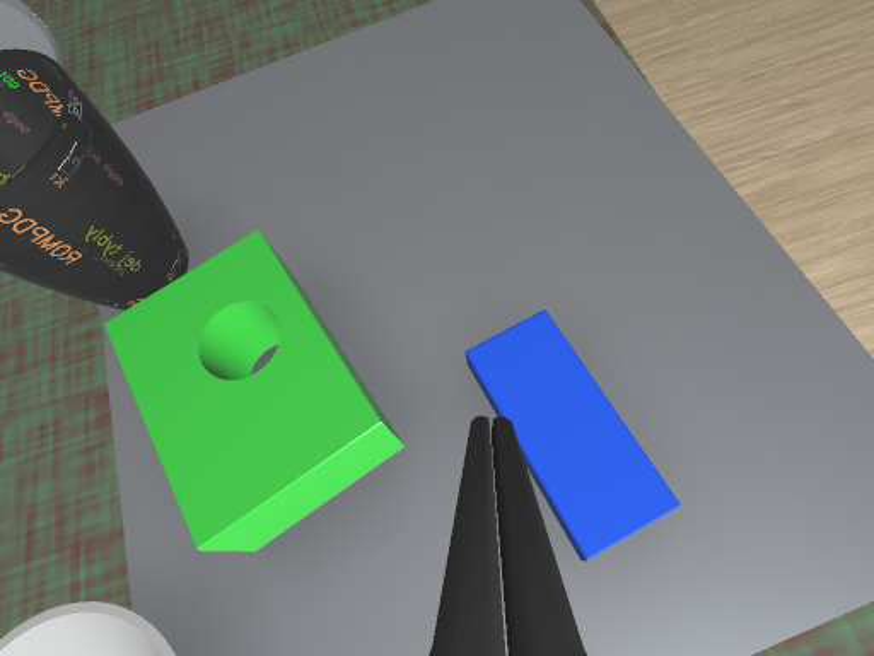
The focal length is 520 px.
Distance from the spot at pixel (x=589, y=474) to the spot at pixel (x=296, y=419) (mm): 119
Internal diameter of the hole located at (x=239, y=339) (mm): 36
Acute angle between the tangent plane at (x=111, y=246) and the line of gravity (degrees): 8
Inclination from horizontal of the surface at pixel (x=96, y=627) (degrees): 55
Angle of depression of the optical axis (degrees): 65
